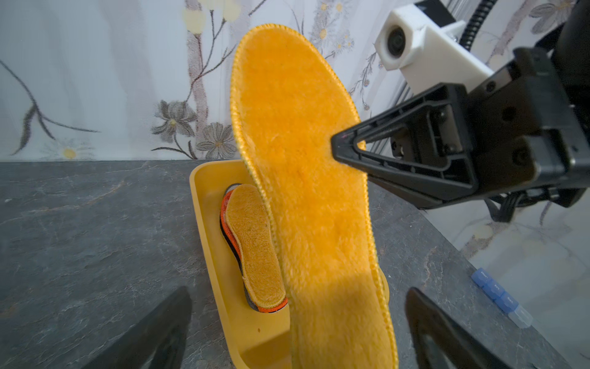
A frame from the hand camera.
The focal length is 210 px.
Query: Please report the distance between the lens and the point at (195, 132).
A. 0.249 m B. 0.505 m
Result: B
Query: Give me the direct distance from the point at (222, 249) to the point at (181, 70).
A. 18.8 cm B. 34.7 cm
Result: B
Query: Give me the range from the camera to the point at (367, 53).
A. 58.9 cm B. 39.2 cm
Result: A
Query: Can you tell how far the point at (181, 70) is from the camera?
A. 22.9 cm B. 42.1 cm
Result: B
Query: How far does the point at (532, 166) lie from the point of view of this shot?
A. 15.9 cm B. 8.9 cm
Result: B
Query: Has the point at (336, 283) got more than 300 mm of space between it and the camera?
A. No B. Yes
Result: A
